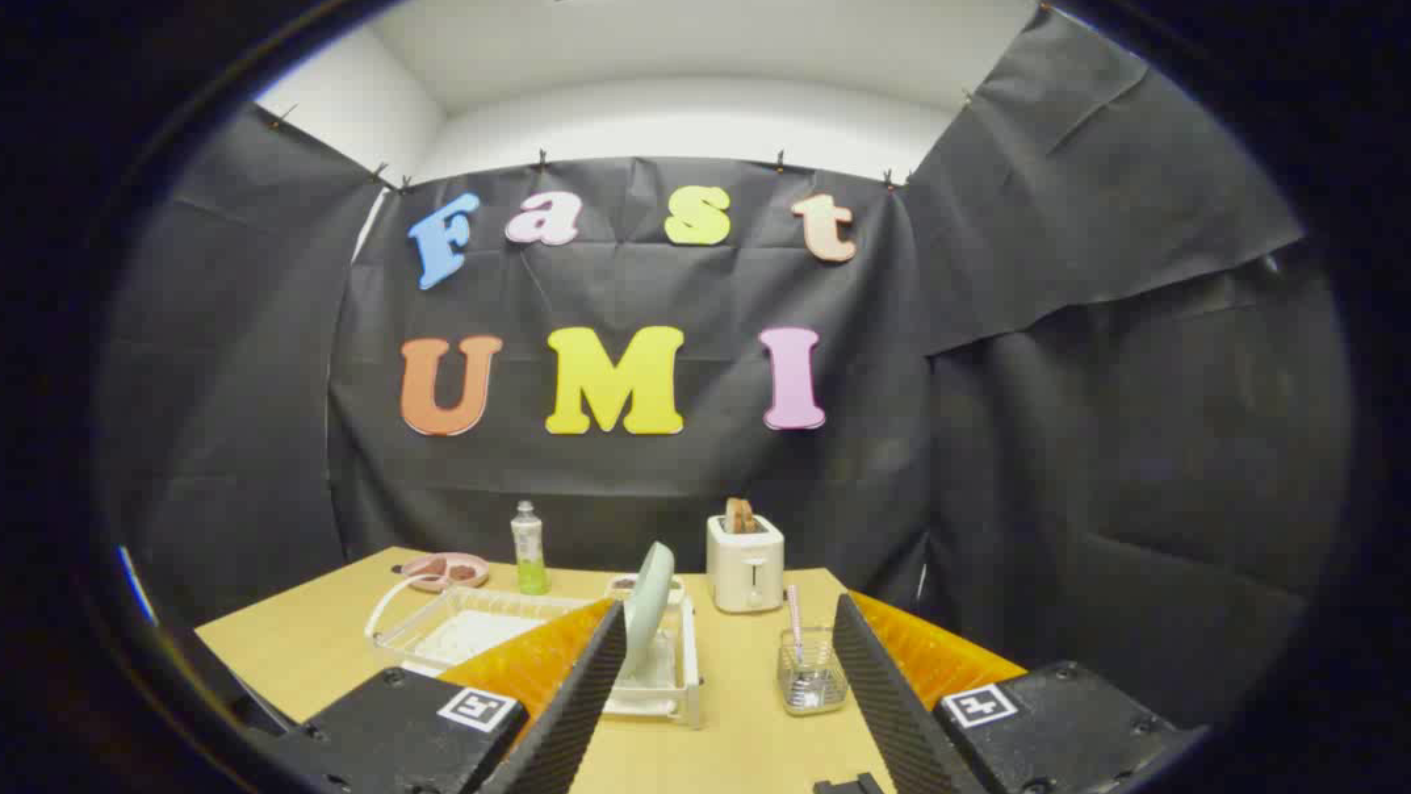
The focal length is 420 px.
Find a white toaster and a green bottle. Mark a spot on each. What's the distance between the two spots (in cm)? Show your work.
White toaster: at (746, 561), depth: about 70.8 cm
Green bottle: at (528, 551), depth: about 73.4 cm
Difference in the image plane: about 42.3 cm
Depth difference = 73.4 - 70.8 = 2.6 cm
Straight-line distance = sqrt(difference in the image plane^2 + depth difference^2) = sqrt(42.3^2 + 2.6^2) = 42.4 cm
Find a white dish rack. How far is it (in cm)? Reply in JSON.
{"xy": [685, 690], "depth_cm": 36.0}
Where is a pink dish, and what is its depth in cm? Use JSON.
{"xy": [446, 569], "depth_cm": 72.8}
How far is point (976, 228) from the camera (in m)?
0.811
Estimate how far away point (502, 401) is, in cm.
96.9
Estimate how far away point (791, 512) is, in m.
1.090
